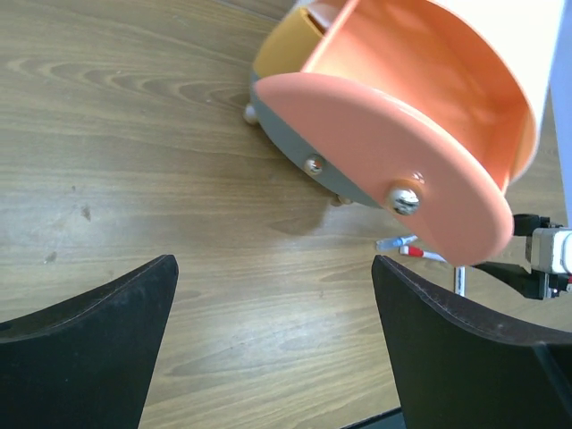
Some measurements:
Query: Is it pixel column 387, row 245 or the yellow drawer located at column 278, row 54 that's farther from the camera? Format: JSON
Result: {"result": "pixel column 387, row 245"}
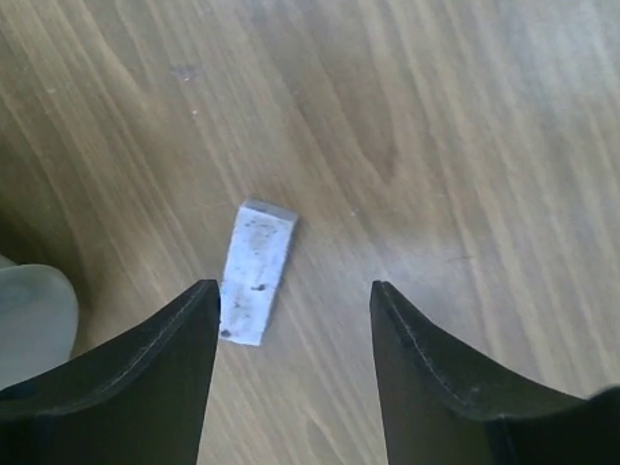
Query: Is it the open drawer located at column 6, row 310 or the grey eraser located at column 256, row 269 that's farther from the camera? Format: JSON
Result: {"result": "grey eraser"}
